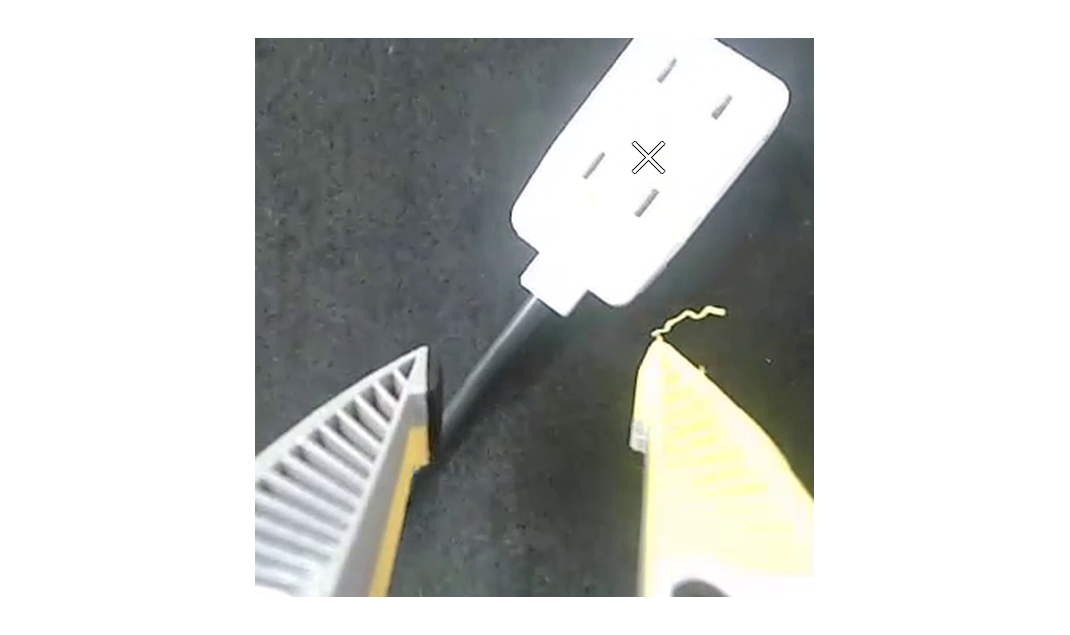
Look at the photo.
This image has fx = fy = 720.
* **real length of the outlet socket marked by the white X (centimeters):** 6
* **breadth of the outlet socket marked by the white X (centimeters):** 3
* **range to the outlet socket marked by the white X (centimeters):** 13
